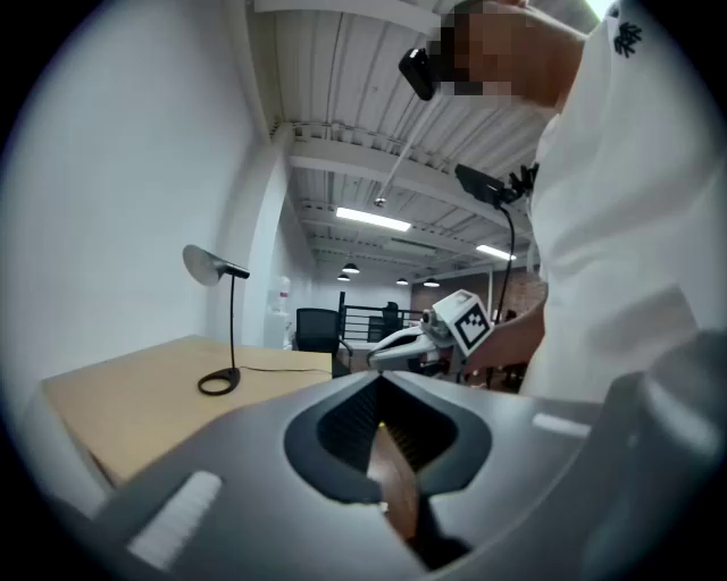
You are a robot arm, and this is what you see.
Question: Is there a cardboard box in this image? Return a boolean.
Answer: False

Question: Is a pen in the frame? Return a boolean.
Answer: False

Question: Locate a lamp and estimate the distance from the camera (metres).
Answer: (206, 264), 0.38 m

